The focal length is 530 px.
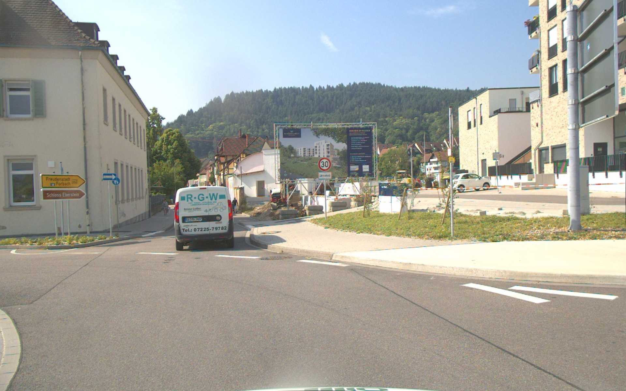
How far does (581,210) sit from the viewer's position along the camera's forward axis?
16199 millimetres

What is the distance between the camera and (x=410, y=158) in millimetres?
25239

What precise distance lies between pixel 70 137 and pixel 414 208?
16517 millimetres

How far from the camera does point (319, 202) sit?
3962 cm

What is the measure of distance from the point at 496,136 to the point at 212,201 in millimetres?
51089

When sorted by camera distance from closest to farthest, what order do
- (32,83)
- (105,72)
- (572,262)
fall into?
(572,262), (32,83), (105,72)

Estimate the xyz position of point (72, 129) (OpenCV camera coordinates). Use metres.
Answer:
(-11.88, -2.90, 25.49)

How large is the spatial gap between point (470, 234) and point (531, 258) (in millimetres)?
4122

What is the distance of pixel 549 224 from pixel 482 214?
2.94 metres

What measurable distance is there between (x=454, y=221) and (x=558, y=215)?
299 cm

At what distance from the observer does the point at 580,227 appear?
1354 centimetres

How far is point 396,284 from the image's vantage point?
8687 millimetres

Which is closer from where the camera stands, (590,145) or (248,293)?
(248,293)

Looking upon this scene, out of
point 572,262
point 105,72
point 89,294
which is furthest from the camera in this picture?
point 105,72

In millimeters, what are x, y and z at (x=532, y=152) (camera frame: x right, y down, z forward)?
(20189, -3534, 49603)

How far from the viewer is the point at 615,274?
26.7 ft

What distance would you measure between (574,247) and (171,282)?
8.13 metres

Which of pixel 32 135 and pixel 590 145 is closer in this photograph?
pixel 32 135

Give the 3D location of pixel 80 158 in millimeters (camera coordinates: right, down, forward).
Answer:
(-11536, -1545, 25585)

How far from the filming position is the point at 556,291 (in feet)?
25.3

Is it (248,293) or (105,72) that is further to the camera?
(105,72)

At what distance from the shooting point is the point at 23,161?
2520 cm

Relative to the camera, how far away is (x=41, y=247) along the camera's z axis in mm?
18379
